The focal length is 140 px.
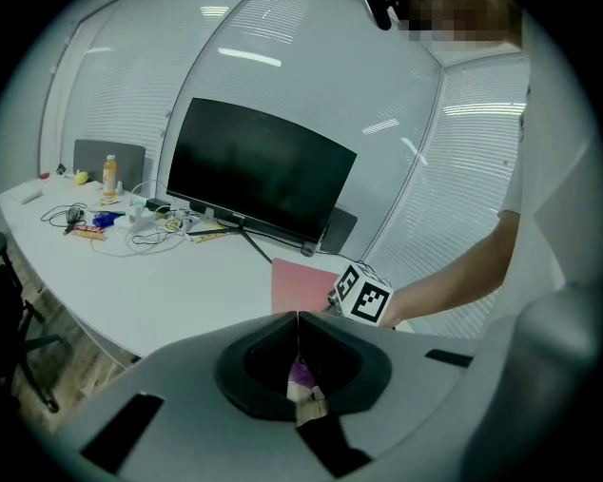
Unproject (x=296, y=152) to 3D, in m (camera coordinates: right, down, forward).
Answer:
(-0.016, -0.285, 0.418)

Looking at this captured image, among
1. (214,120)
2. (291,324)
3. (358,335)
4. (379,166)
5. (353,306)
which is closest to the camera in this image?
(358,335)

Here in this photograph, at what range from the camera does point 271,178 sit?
44.0cm

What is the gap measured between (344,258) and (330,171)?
1.823ft

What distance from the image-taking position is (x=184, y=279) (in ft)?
0.929

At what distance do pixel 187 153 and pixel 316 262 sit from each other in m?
0.666

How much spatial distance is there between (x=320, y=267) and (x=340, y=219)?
265 millimetres

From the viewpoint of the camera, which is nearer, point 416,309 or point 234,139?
point 416,309

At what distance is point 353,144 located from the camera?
596 mm

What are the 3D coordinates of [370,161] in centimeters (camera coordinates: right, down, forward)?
(35.7, -41.3, 64.6)

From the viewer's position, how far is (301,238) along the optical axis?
1.765 ft

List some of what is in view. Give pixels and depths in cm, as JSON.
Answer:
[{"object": "dark monitor", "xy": [258, 169], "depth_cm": 42.3}]

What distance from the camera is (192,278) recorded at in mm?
297

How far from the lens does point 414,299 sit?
0.192 m

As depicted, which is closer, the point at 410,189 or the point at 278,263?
the point at 278,263

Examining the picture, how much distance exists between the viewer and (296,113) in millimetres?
494

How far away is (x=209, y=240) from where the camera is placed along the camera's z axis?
0.462m

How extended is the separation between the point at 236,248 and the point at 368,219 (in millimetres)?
719
